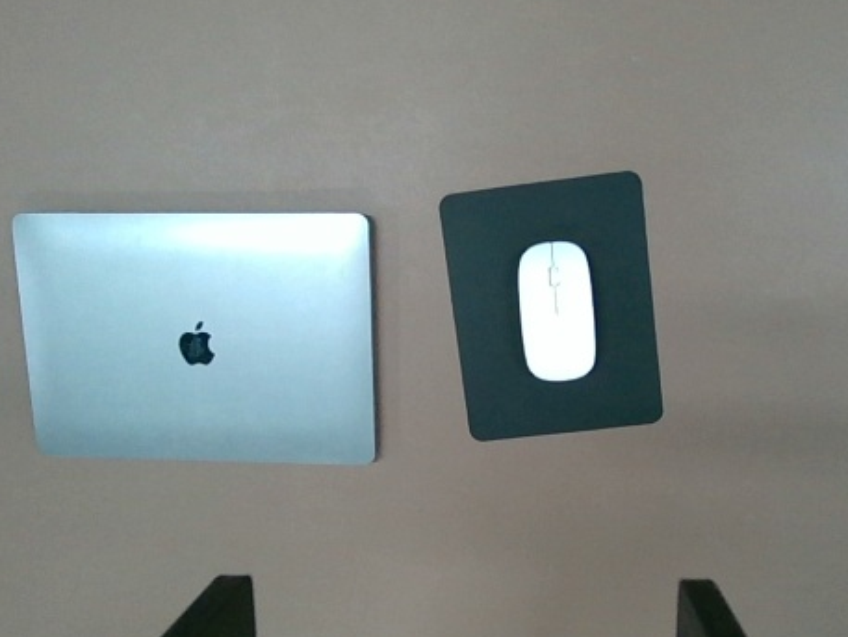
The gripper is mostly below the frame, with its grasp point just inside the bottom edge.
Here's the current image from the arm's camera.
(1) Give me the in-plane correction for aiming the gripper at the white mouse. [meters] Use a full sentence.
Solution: Before approaching the white mouse, the arm must first move 0.042 m to the right and 0.085 m up.
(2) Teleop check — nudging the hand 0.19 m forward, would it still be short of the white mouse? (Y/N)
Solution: Y.
